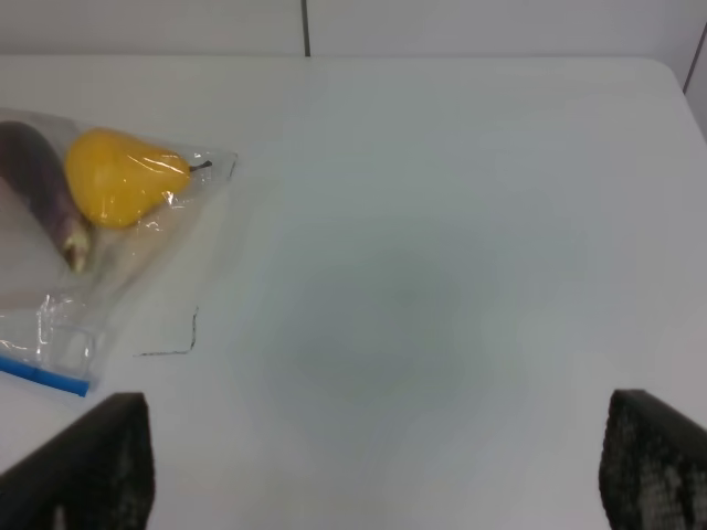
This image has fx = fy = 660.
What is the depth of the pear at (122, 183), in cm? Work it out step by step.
True span ≈ 7.3 cm
Opposite edges: (107, 226), (139, 140)
Span in the image = sqrt((139 - 107)^2 + (226 - 140)^2) = 92 px
Distance = focal length * true span / span in the image = 660 * 7.3 / 92 = 52.4 cm
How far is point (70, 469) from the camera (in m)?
0.10
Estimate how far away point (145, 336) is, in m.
0.47
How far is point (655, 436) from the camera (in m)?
0.11
